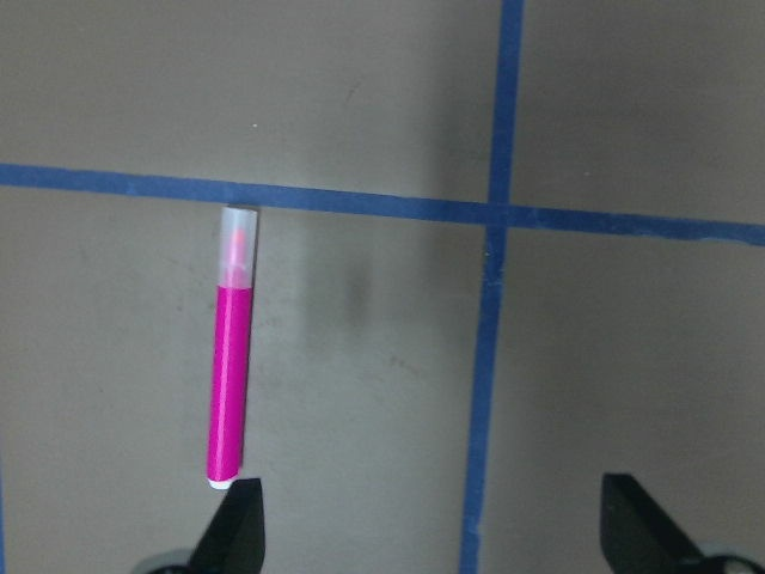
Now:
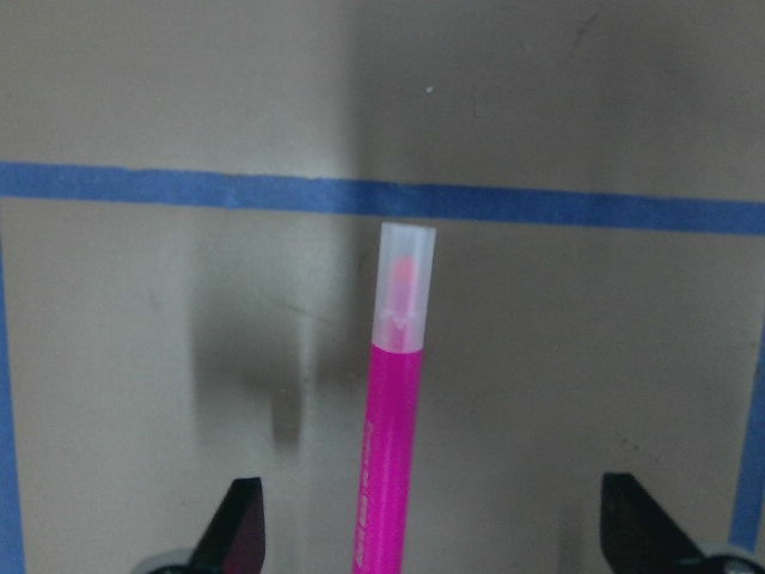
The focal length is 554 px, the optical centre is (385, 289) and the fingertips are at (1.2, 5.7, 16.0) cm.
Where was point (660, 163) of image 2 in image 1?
[403, 175]
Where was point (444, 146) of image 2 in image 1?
[264, 160]
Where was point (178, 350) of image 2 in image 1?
[98, 286]
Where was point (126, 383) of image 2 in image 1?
[65, 306]
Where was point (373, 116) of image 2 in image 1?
[220, 140]
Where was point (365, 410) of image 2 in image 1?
[215, 327]
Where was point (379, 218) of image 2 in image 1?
[225, 204]
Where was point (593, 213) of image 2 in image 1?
[363, 204]
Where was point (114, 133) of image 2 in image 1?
[60, 146]
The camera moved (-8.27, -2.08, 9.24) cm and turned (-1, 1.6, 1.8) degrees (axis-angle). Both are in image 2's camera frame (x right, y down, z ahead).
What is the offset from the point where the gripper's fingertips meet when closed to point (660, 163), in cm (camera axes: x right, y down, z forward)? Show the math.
Match in image 1: (403, 175)
Lens distortion: small
Corrected for the turn = (403, 175) rotated by (1, -1.6, -1.8) degrees = (384, 165)
Disparity in x = 384 − 660 = -276 px
Pixels from centre = 384 − 385 = -1 px
Depth = (focal length × move right − pixels from centre × move ahead) ÷ disparity = (554 × (-8.27) − (-1) × 9.24) ÷ (-276) = (-4581.58 − (-9.24)) ÷ (-276) = -4572.34 ÷ (-276) = 16.6 cm
Right of the camera = (x − centre x) × depth ÷ focal length = (660 − 385) × 16.6 ÷ 554 = 8.2 cm
Down from the camera = (y − centre y) × depth ÷ focal length = (163 − 289) × 16.6 ÷ 554 = -3.8 cm
Offset = (right, down, depth) − fingertips = (8.2, -3.8, 16.6) − (1.2, 5.7, 16.0) = (7.0, -9.5, 0.6) cm
Would the fingertips close on that exact spot? no
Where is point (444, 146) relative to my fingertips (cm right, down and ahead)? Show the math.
Match in image 1: (264, 160)
Lens distortion: small
Corrected for the turn = (264, 160) rotated by (1, -1.6, -1.8) degrees = (243, 153)
Disparity in x = 243 − 444 = -201 px
Pixels from centre = 243 − 385 = -142 px
Depth = (focal length × move right − pixels from centre × move ahead) ÷ disparity = (554 × (-8.27) − (-142) × 9.24) ÷ (-201) = (-4581.58 − (-1312.08)) ÷ (-201) = -3269.5 ÷ (-201) = 16.3 cm
Right of the camera = (x − centre x) × depth ÷ focal length = (444 − 385) × 16.3 ÷ 554 = 1.7 cm
Down from the camera = (y − centre y) × depth ÷ focal length = (146 − 289) × 16.3 ÷ 554 = -4.2 cm
Offset = (right, down, depth) − fingertips = (1.7, -4.2, 16.3) − (1.2, 5.7, 16.0) = (0.5, -9.9, 0.3) cm
Would the fingertips close on that exact spot? no
